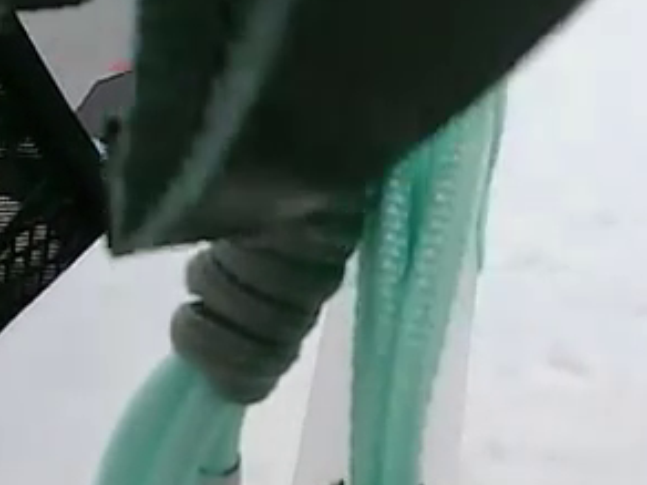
What distance is the pouch @ (417, 300) from the camera at? [m] Leave out the unit.
0.120
Need depth of the spot at (546, 308) from the camera. [m] Leave out the unit.
0.342
Could you check which is nearer to the camera, the spot at (375, 377) or the spot at (563, 477)?
spot at (375, 377)
Of the spot at (468, 446) and the spot at (58, 286), which one is farther from the camera?
spot at (58, 286)
Find the distance between the spot at (337, 238) and the camera. [m] Leave out the unit.
0.116
What distance separates the spot at (293, 282) from the camera? [m] Leave out the unit.
0.115
What is the distance between the pouch @ (417, 300) and the spot at (58, 286), measured point to point? [m] Leave out the unit.
0.430
